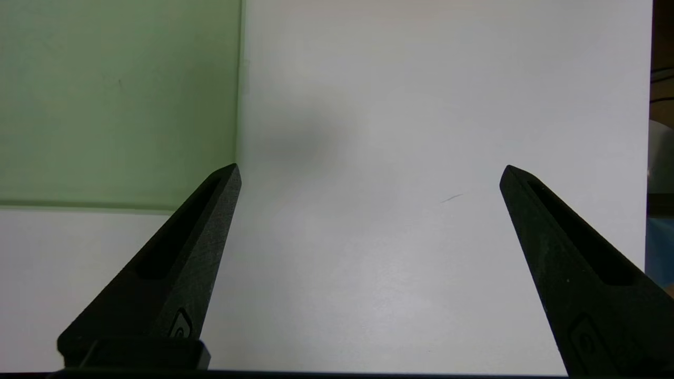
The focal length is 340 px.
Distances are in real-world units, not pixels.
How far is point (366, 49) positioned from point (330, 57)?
1.37 inches

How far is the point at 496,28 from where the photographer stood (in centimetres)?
33.2

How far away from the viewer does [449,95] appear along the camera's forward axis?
0.326 metres

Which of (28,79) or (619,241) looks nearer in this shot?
(28,79)

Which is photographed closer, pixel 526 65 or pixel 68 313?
pixel 68 313

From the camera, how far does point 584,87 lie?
1.107ft

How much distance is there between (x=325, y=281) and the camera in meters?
0.314

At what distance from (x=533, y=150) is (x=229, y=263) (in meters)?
0.308

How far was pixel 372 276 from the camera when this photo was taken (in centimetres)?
31.7

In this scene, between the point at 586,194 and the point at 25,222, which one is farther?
the point at 586,194

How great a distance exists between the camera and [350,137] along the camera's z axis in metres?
0.318

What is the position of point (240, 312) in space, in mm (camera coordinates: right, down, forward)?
(-89, 109, 307)

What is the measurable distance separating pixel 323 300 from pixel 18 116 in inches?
12.27

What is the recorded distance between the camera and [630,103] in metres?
0.341

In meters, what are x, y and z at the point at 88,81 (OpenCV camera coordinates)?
(-0.223, -0.098, 0.299)

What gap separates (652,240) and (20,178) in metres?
1.417

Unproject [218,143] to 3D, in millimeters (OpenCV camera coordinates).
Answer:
(-109, -44, 308)

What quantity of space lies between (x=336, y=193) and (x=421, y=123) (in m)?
0.105

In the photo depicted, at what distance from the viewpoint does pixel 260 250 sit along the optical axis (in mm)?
310

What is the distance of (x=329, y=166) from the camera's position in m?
0.316

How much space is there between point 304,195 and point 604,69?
324 millimetres
